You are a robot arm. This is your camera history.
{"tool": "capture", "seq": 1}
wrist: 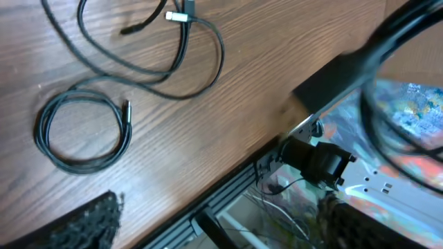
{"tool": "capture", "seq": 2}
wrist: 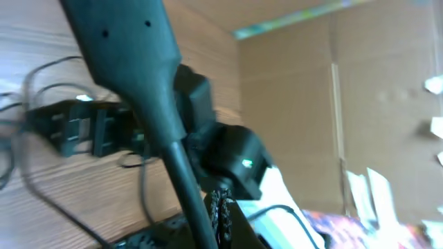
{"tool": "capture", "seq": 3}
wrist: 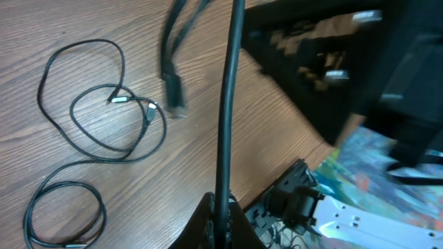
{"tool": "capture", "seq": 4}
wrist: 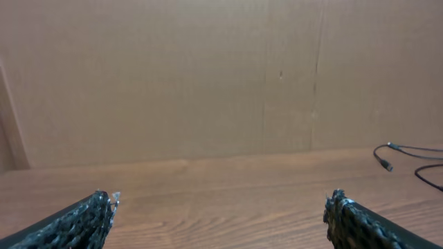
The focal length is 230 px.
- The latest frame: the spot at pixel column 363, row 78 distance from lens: 0.629 m.
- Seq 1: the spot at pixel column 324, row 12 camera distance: 0.511 m.
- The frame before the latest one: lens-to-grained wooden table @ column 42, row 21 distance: 0.394 m.
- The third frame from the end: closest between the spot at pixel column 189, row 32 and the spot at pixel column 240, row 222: The spot at pixel column 240, row 222.
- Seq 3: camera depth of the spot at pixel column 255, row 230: 0.505 m.
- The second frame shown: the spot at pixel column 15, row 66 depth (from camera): 0.419 m.
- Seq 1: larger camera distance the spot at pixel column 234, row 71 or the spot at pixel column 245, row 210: The spot at pixel column 245, row 210.
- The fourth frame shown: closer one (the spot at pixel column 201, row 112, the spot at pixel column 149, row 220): The spot at pixel column 149, row 220.
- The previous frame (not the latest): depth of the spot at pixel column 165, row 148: 0.466 m.
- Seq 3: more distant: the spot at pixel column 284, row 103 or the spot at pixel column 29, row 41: The spot at pixel column 284, row 103.
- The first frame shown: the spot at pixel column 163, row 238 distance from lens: 0.391 m.
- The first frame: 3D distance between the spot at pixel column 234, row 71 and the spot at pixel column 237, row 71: 0.007 m.
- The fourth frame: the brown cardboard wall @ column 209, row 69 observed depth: 0.594 m.
